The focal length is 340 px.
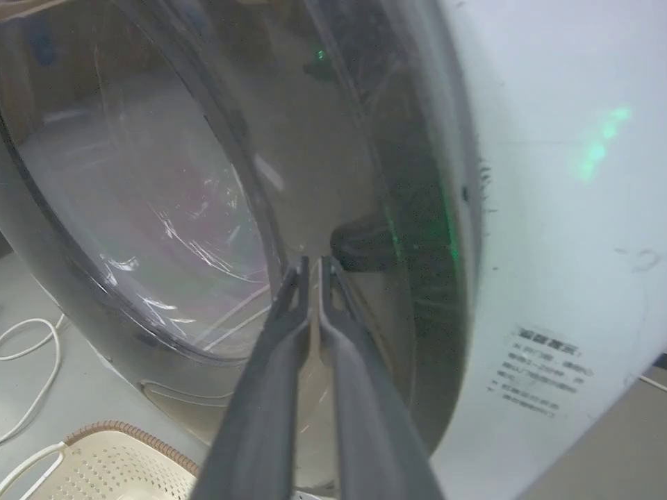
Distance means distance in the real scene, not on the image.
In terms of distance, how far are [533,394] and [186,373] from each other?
0.879 feet

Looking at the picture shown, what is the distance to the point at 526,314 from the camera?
0.440ft

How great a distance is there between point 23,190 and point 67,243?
6.4cm

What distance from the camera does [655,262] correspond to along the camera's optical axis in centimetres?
10.5

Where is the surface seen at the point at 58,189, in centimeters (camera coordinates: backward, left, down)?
(-30.4, 26.7, -5.9)

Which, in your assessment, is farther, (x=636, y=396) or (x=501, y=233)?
(x=636, y=396)

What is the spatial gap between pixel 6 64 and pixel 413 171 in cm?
32.9

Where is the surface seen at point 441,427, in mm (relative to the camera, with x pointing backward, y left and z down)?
(-121, -38, 62)

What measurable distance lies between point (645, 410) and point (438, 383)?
0.78m

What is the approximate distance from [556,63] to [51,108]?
0.34 meters

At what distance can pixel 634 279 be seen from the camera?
11.0 cm

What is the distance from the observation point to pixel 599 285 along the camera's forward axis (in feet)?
0.38

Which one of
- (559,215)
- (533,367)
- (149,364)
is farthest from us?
(149,364)

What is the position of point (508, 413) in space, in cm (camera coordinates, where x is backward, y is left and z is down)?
(-16.7, -8.3, 7.8)

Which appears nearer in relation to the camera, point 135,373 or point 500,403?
point 500,403

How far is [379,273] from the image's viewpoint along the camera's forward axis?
0.335 ft

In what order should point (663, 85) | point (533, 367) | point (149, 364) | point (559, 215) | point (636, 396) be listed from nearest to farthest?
point (663, 85) → point (559, 215) → point (533, 367) → point (149, 364) → point (636, 396)

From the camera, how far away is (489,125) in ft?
0.35

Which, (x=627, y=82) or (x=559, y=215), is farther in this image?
(x=559, y=215)

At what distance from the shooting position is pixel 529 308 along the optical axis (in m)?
0.13

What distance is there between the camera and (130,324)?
331 millimetres

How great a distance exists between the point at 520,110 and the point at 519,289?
6.4 cm

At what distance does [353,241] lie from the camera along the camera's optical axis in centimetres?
10.2
